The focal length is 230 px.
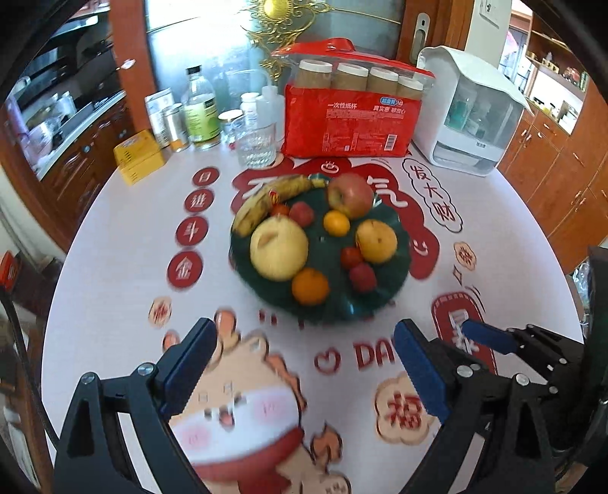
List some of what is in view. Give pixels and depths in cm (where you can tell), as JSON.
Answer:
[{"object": "round bench", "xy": [113, 243], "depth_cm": 30.6}, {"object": "drinking glass", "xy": [256, 146]}, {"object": "small white appliance", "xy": [467, 114], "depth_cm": 35.8}]

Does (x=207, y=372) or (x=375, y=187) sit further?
(x=375, y=187)

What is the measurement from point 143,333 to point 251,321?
5.74 inches

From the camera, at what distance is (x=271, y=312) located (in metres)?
0.265

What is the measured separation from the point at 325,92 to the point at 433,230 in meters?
0.293

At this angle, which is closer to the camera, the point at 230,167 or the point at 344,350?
the point at 344,350

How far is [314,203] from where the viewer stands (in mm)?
348

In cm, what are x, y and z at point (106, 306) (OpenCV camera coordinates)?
(-28.5, 7.0, 24.6)

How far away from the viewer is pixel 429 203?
38.8cm

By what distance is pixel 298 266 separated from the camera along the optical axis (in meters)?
0.256

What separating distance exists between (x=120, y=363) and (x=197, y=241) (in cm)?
20.7

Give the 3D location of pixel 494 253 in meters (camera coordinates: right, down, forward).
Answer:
(0.364, -0.008, 0.333)

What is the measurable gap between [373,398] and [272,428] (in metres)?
0.112

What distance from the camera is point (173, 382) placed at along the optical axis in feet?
0.225

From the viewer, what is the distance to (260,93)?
1.406 ft

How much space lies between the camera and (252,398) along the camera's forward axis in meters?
0.209

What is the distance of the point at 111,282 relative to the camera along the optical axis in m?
0.267

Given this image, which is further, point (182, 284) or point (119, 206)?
point (119, 206)
